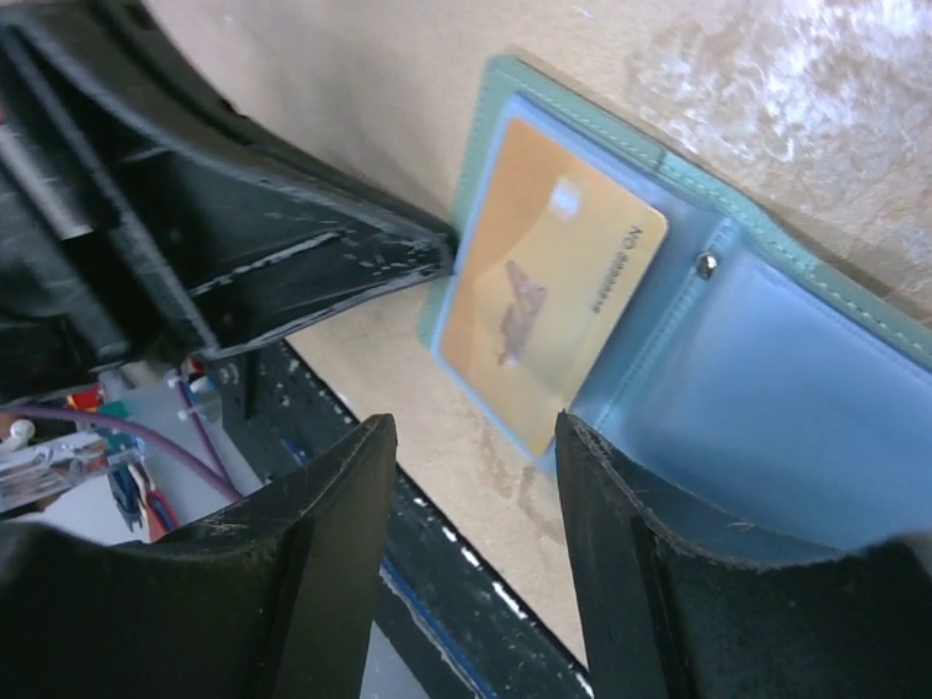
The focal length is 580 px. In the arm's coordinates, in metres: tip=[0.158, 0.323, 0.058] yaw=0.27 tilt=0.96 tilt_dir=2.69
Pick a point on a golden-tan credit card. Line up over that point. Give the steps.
Golden-tan credit card: at (564, 243)
Going straight down, the gripper lands at: (548, 398)
Offset right in the image: about 0.006 m
Offset up in the image: about 0.046 m
Image right, in the arm's axes = (cos(yaw), sin(yaw)) = (cos(0.27), sin(0.27)) = (0.964, 0.267)
Image up, in the arm's axes = (-sin(yaw), cos(yaw)) = (-0.267, 0.964)
Move = offset right * image right + offset up * image up = 0.006 * (0.964, 0.267) + 0.046 * (-0.267, 0.964) = (-0.006, 0.046) m
New position = tip + move = (0.158, 0.323) + (-0.006, 0.046) = (0.152, 0.369) m
Length of the move = sqrt((-0.006)^2 + 0.046^2) = 0.046 m
Lined up before the move (within 0.02 m)? 0.046 >= 0.02, so no
